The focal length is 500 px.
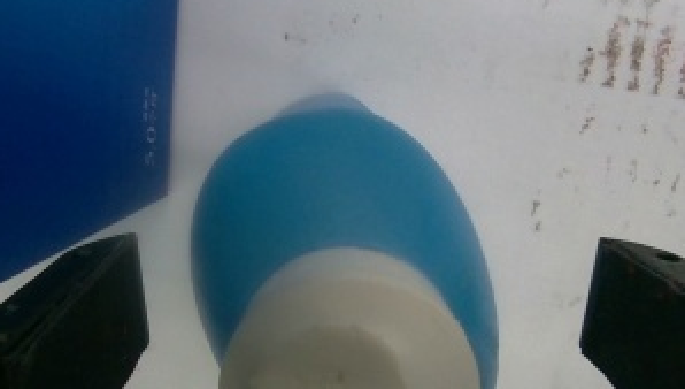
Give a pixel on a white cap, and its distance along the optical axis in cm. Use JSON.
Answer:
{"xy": [343, 371], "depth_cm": 5.3}

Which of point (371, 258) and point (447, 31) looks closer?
point (371, 258)

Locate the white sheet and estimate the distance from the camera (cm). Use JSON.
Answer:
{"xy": [467, 60], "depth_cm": 23.7}

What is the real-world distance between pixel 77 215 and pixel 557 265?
220mm

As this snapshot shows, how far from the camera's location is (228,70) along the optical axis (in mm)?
236

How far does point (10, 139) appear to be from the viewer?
0.118m

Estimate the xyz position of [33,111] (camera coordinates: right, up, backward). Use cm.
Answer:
(-8.1, 2.2, -12.6)

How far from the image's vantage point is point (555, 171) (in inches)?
9.73

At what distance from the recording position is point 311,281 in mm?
62

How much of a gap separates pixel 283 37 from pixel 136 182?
94 mm

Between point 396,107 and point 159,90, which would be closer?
point 159,90

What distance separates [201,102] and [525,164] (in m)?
0.158

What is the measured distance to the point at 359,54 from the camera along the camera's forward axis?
0.774 ft

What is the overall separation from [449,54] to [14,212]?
0.188m

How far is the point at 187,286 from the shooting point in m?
0.255

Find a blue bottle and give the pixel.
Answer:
(343, 199)

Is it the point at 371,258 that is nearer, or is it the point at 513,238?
the point at 371,258

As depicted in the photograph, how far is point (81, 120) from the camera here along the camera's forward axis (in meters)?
0.152

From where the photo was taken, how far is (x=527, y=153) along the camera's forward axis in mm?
245

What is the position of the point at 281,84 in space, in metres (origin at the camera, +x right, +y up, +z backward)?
(-0.029, 0.052, -0.237)
